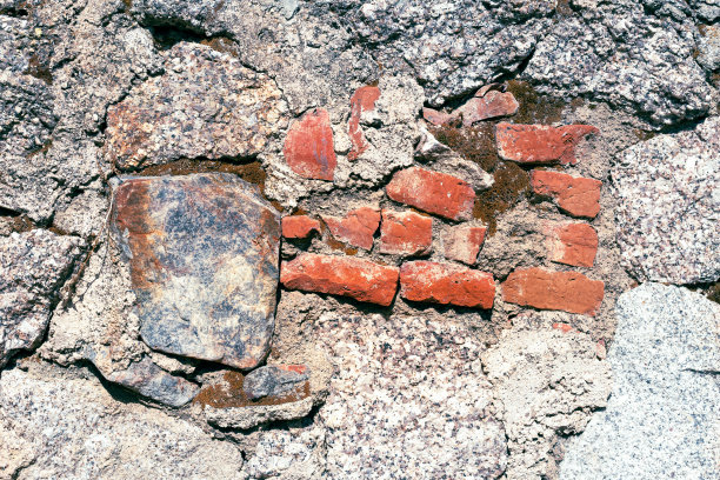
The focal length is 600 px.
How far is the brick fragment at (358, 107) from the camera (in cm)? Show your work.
Edge pixels: (368, 85), (350, 160)
Physical size ≈ 16.4 cm
Size in pixels = √((368 - 350)² + (160 - 85)²) = 77 px
Depth = focal length · physical size / size in pixels = 600 · 16.4 / 77 = 127.8 cm
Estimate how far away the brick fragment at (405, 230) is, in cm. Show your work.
Edge pixels: (380, 232), (432, 232)
Physical size ≈ 11.2 cm
Size in pixels = 432 - 380 = 52 px
Depth = focal length · physical size / size in pixels = 600 · 11.2 / 52 = 129.2 cm
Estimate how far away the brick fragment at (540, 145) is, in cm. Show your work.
Edge pixels: (495, 130), (597, 132)
Physical size ≈ 22.0 cm
Size in pixels = √((597 - 495)² + (132 - 130)²) = 102 px
Depth = focal length · physical size / size in pixels = 600 · 22.0 / 102 = 129.4 cm
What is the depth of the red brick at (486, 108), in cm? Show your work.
Edge pixels: (454, 113), (515, 98)
Physical size ≈ 13.5 cm
Size in pixels = √((515 - 454)² + (113 - 98)²) = 63 px
Depth = focal length · physical size / size in pixels = 600 · 13.5 / 63 = 128.6 cm
